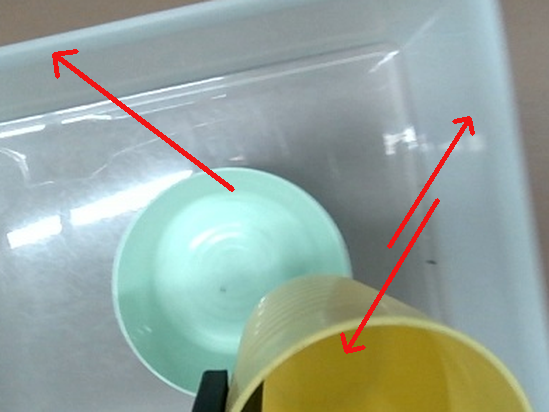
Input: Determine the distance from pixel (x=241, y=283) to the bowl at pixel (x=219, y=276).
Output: ~13 millimeters
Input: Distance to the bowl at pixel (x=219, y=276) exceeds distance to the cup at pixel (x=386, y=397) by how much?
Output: ~119 millimeters
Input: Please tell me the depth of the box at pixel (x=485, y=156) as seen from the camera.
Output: ~241 millimeters
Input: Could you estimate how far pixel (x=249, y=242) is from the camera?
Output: ~321 millimeters
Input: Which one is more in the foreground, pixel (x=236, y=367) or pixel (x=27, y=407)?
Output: pixel (x=236, y=367)
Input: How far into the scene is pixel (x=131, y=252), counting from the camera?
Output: ~303 millimeters
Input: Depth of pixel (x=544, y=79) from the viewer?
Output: ~320 millimeters
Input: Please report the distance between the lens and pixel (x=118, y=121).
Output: ~315 millimeters
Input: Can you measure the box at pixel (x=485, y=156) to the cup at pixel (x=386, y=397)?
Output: ~113 millimeters
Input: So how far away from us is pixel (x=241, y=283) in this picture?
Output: ~322 millimeters
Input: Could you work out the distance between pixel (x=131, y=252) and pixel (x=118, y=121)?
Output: ~77 millimeters
